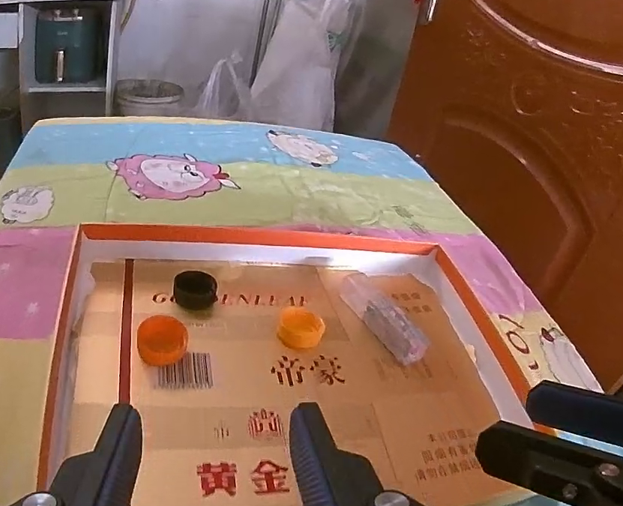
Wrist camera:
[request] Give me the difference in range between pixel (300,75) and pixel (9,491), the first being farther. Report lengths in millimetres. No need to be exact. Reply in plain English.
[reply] About 1258 mm.
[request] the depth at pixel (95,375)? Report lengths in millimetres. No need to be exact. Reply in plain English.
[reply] Its depth is about 232 mm.
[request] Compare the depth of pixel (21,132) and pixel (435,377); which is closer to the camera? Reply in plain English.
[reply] Closer: pixel (435,377)
